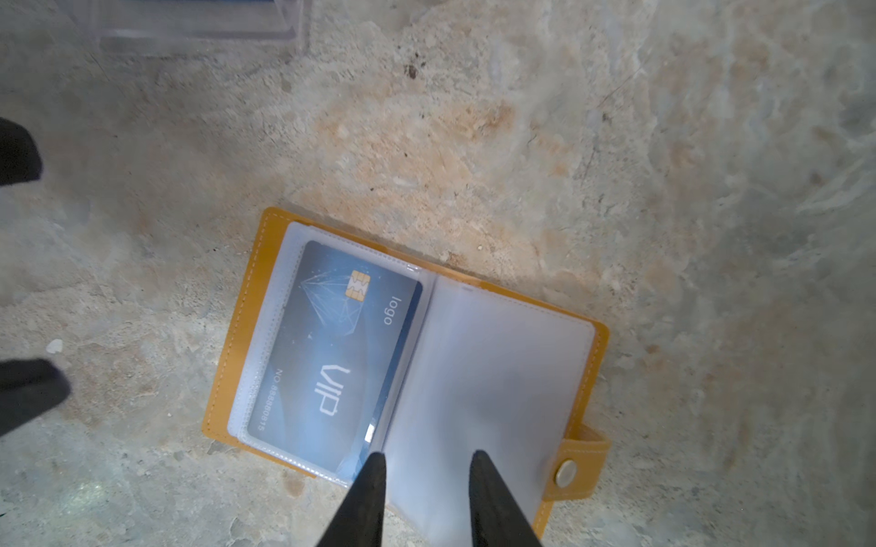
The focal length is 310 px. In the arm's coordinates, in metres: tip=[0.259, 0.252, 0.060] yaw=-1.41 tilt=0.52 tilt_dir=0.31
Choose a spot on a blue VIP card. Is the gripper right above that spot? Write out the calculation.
Blue VIP card: pixel (351, 306)
Spot straight below the gripper: (424, 438)
Gap right in the image ~ -0.033 m
Gap up in the image ~ 0.048 m
Image right, in the arm's axes = (cos(yaw), sin(yaw)) = (cos(-1.41), sin(-1.41)) = (0.160, -0.987)
Image up, in the arm's axes = (-sin(yaw), cos(yaw)) = (0.987, 0.160)
Move = gap right * image right + gap up * image up = -0.033 * (0.160, -0.987) + 0.048 * (0.987, 0.160) = (0.042, 0.040) m
New position = tip + move = (0.259, 0.252) + (0.042, 0.040) = (0.301, 0.292) m
Distance to move = sqrt(0.042**2 + 0.040**2) = 0.058 m
Lined up (within 0.02 m)? 0.058 >= 0.02, so no
